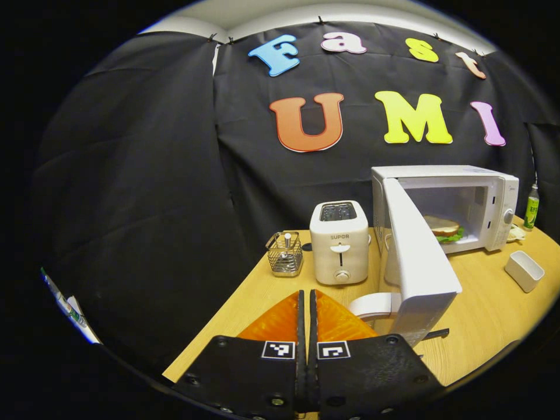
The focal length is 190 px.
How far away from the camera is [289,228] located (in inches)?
32.09

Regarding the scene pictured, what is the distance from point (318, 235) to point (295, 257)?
126mm

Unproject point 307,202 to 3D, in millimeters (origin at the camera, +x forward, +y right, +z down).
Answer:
(751, 109, -37)

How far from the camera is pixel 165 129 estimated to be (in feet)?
1.762

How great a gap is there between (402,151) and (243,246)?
32.55 inches

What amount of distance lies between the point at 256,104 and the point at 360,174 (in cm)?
56.3

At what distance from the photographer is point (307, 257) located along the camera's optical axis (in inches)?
20.06

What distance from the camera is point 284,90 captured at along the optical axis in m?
0.655

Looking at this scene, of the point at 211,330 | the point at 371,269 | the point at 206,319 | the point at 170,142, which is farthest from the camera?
the point at 206,319

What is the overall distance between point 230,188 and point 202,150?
219 millimetres

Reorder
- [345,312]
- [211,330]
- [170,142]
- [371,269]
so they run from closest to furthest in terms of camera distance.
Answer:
[345,312], [211,330], [371,269], [170,142]

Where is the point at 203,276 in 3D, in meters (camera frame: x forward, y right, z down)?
(0.679, -0.325, 0.300)

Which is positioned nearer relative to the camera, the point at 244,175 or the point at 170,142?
the point at 170,142

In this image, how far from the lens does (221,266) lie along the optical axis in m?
0.741

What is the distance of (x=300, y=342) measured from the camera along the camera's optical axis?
7.0 cm

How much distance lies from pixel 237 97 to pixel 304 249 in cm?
78.1

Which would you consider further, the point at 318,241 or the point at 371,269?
the point at 371,269

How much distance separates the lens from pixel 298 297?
12.7 cm

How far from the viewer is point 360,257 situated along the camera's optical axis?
0.337 meters

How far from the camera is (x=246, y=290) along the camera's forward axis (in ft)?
1.317

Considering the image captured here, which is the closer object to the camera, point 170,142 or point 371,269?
point 371,269

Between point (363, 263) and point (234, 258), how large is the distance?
0.593m

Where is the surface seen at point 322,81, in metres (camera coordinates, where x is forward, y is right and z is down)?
(0.610, 0.150, -0.634)
